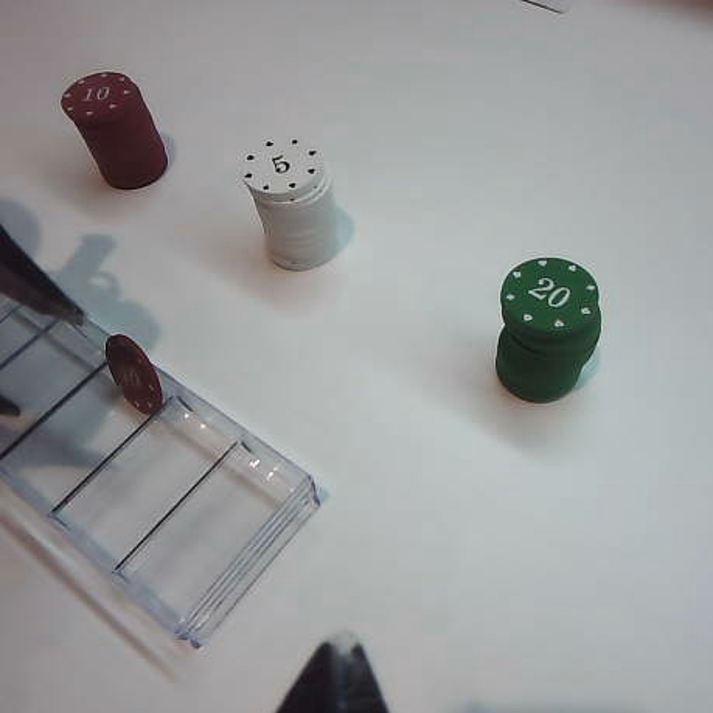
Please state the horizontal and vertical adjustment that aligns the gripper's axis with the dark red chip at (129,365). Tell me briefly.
Go 11.8cm to the left and 8.0cm down.
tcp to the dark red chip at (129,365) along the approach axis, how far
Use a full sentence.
In the gripper's forward direction, the gap from the tips to the dark red chip at (129,365) measures 20.3cm.
